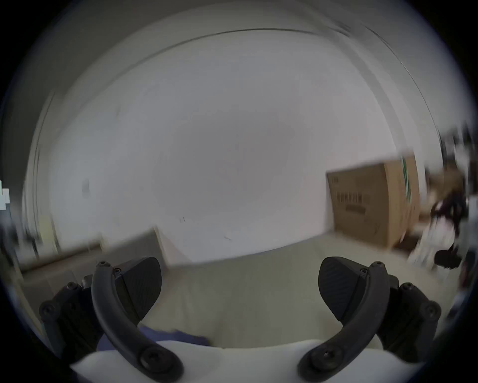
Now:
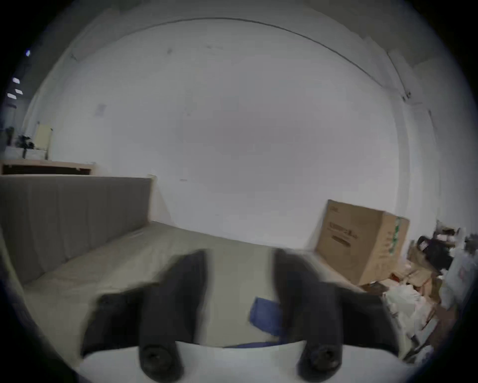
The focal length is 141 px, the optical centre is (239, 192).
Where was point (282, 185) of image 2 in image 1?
[275, 181]
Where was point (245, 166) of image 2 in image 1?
[231, 180]
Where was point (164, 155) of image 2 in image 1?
[155, 202]
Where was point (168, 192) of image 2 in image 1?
[173, 235]
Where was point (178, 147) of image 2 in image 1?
[163, 190]
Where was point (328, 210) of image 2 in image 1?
[330, 184]
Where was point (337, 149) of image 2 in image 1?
[313, 120]
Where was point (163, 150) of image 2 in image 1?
[152, 199]
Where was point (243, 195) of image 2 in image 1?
[241, 208]
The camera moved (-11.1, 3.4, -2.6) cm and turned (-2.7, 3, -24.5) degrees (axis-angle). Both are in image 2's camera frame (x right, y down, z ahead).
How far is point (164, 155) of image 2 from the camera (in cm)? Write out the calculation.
Match in image 1: (155, 202)
Lens distortion: too large to triangulate
Depth by eye ≈ 105.4 cm
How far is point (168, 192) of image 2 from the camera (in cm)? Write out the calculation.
Match in image 1: (173, 235)
Lens distortion: too large to triangulate
Depth by eye ≈ 107.3 cm
